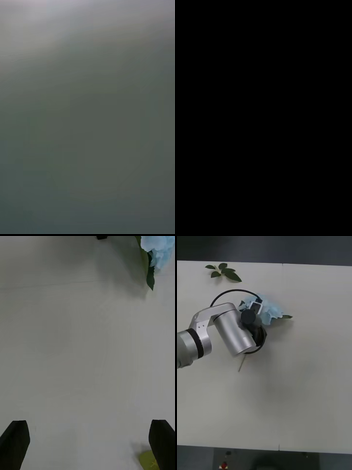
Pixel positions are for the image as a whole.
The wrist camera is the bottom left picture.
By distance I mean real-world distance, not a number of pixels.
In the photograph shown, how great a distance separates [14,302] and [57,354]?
132 millimetres

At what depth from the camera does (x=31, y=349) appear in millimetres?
269

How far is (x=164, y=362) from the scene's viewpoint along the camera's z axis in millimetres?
265

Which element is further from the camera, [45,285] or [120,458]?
[45,285]

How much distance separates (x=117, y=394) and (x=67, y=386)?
0.092 metres

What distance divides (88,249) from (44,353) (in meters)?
0.226

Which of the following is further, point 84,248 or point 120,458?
point 84,248

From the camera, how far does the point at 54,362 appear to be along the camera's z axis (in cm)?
26.6

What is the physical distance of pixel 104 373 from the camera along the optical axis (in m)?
0.264

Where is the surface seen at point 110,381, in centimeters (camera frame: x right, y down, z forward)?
(4.6, 5.2, 26.2)

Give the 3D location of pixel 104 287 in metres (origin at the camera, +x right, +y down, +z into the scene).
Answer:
(0.037, -0.128, 0.279)

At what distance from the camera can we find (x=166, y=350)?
26.7 cm

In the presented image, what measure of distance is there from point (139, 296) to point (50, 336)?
0.189 meters

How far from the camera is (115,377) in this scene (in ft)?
0.863

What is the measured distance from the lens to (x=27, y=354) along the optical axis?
0.268m

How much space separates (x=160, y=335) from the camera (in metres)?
0.270
